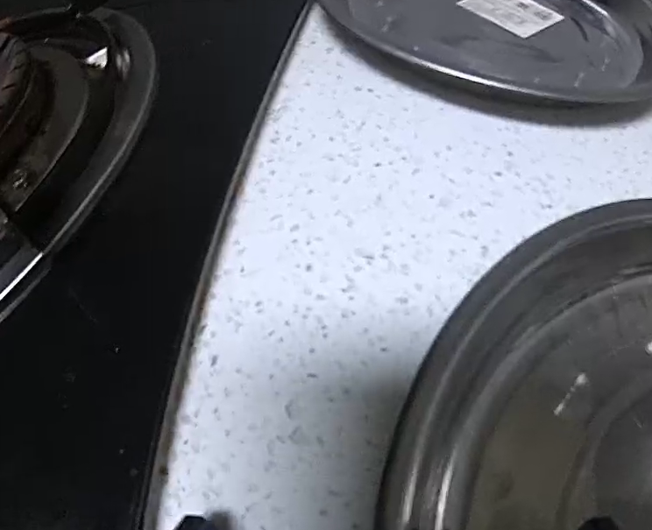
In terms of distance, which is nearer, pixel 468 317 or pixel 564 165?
pixel 468 317

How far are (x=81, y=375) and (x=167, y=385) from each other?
0.088 ft

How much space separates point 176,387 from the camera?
136 mm

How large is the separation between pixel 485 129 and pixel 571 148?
34 mm

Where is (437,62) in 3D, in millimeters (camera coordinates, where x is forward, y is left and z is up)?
(194, -40, 79)

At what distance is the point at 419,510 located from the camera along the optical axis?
0.109 m

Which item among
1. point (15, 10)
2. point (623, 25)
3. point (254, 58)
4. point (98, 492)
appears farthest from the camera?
point (15, 10)

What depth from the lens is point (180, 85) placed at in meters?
0.200

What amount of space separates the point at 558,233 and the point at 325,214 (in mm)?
70

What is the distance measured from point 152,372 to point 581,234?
0.404ft

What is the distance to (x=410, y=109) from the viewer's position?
194 millimetres

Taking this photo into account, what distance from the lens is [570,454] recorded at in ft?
0.404

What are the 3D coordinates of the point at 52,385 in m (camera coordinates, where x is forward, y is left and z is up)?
(0.135, 0.078, -0.030)

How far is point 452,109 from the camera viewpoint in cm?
19.5

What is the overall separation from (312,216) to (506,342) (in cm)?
7.1

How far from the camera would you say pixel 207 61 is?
0.208 metres

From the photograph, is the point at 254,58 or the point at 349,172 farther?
the point at 254,58

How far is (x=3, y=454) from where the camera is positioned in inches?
4.91

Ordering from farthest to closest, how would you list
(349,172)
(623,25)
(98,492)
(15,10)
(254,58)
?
(15,10), (623,25), (254,58), (349,172), (98,492)

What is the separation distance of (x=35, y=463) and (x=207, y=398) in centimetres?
5.2

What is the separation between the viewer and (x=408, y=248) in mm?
160

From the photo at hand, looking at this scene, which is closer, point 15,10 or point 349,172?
point 349,172

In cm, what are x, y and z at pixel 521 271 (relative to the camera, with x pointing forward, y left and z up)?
(13.4, -5.1, -0.1)
